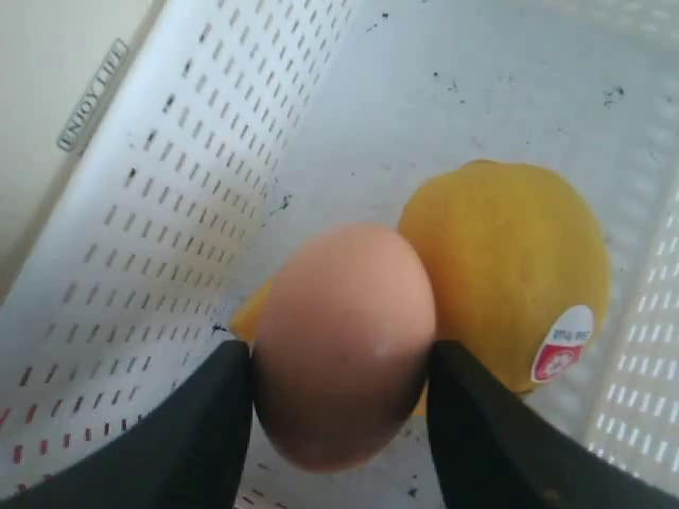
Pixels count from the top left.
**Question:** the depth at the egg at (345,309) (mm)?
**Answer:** 105 mm

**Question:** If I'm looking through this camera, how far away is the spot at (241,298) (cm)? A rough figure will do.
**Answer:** 19 cm

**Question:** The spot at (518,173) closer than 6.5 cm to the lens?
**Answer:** No

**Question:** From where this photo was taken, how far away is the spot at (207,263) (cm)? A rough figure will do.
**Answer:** 17 cm

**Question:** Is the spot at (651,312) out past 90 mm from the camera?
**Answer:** Yes

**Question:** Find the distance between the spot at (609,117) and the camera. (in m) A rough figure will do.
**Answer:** 0.18 m

